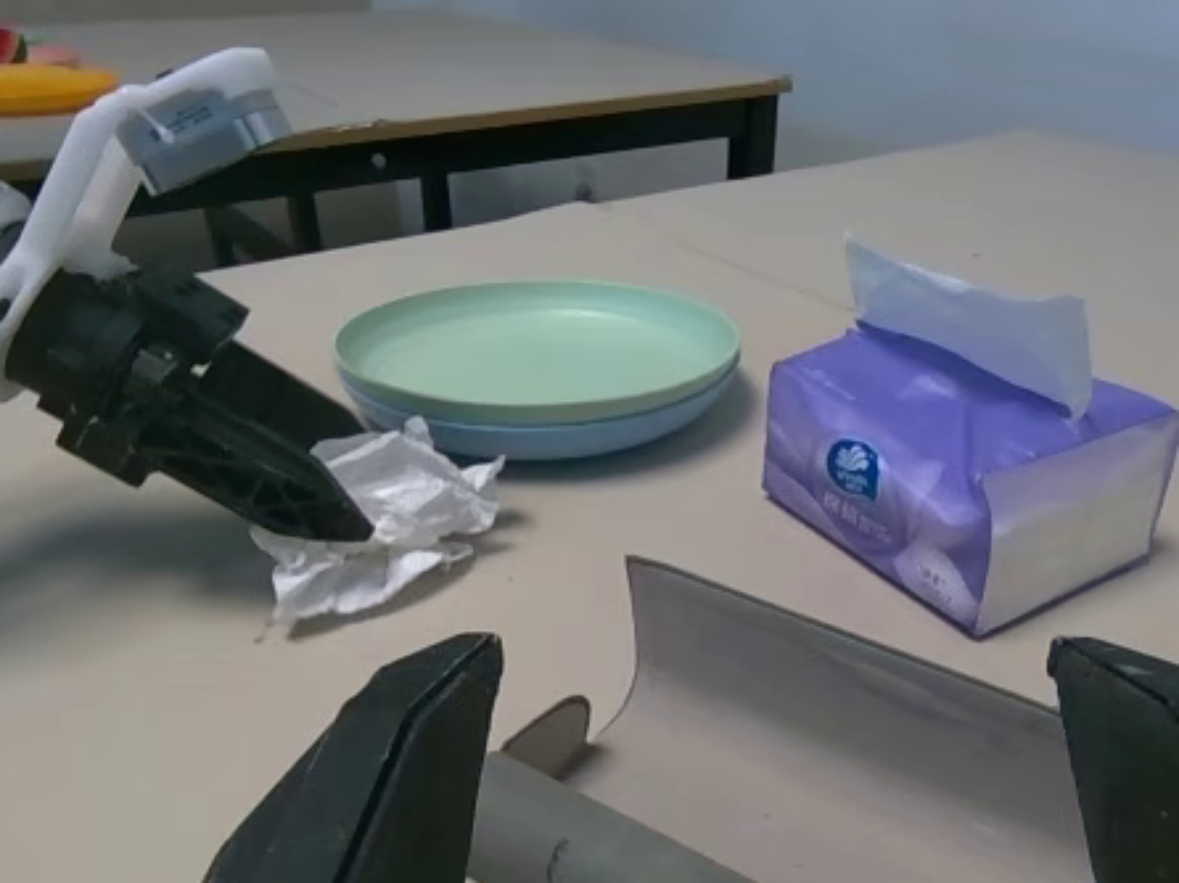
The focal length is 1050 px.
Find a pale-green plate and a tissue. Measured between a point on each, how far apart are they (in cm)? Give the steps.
Pale-green plate: pixel (503, 355), depth ~ 52.9 cm
Tissue: pixel (421, 503), depth ~ 36.0 cm
Offset in the image plane ~ 8.7 cm
Depth offset = 52.9 - 36.0 = 16.9 cm
Straight-line distance = sqrt(offset in the image plane**2 + depth offset**2) = sqrt(8.7**2 + 16.9**2) = 19.0 cm
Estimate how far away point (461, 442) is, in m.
0.432
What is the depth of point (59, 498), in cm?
41.1
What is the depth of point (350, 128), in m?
1.132
